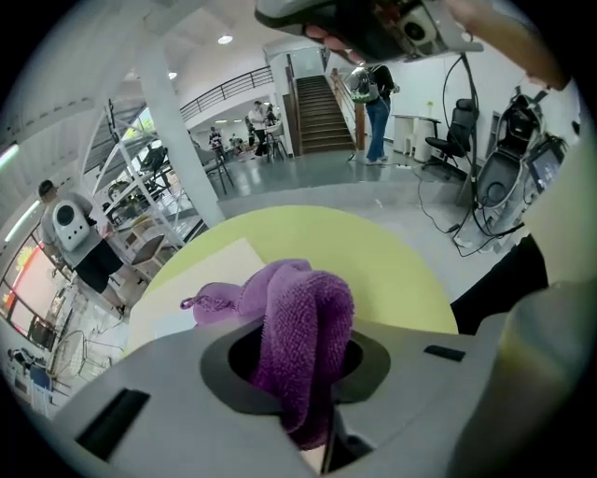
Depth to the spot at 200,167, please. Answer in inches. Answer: 54.1in
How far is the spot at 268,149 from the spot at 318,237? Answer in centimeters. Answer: 312.2cm
